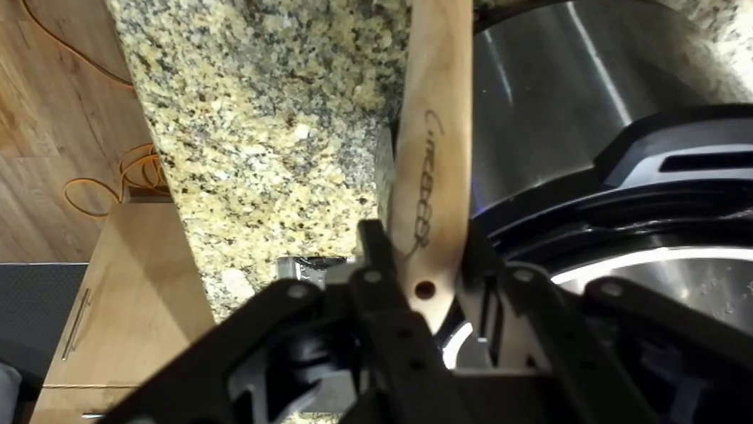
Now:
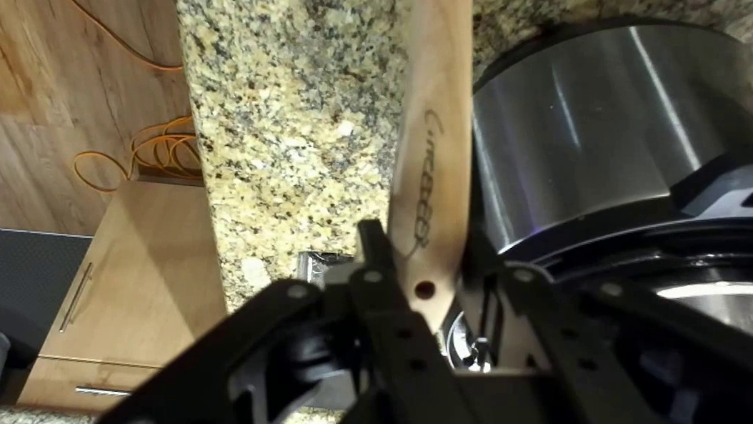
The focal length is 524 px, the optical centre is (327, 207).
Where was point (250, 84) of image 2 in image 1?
[200, 97]
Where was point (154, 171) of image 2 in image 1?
[145, 191]
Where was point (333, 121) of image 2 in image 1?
[288, 126]
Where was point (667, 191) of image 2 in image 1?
[591, 164]
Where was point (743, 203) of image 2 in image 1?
[660, 169]
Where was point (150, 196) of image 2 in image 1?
[142, 217]
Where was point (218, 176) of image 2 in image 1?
[185, 191]
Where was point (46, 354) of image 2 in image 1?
[50, 384]
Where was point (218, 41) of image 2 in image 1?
[163, 58]
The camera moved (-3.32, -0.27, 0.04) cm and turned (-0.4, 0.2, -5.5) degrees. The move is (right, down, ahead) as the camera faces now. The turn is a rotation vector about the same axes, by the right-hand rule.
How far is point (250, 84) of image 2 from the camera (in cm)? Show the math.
Match in image 1: (200, 97)
Lens distortion: small
Without the rotation = (200, 97) rotated by (0.4, -0.2, 5.5) degrees = (209, 81)
Parallax in x = 209 − 250 = -41 px
Pixels from centre = 209 − 327 = -118 px
Depth = (focal length × move right − pixels from centre × move ahead) ÷ parallax = (524 × (-3.32) − (-118) × 0.04) ÷ (-41) = (-1739.68 − (-4.72)) ÷ (-41) = -1734.96 ÷ (-41) = 42.3 cm
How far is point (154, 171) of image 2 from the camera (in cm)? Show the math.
Match in image 1: (145, 191)
Lens distortion: small
Without the rotation = (145, 191) rotated by (0.4, -0.2, 5.5) degrees = (145, 170)
Parallax in x = 145 − 154 = -9 px, too small to triangulate
Estimated depth ≈ 179.3 cm
